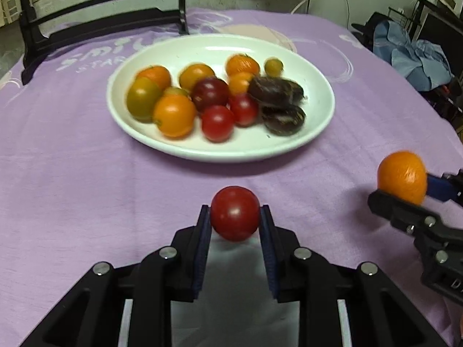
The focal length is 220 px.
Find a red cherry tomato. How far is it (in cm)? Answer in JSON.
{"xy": [234, 213], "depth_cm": 11.0}
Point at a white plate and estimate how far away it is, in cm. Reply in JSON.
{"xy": [321, 106], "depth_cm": 23.0}
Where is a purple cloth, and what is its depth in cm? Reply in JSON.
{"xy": [52, 185], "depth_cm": 15.6}
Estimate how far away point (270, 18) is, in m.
0.446
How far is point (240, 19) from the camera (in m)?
0.430
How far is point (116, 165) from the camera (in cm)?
18.0
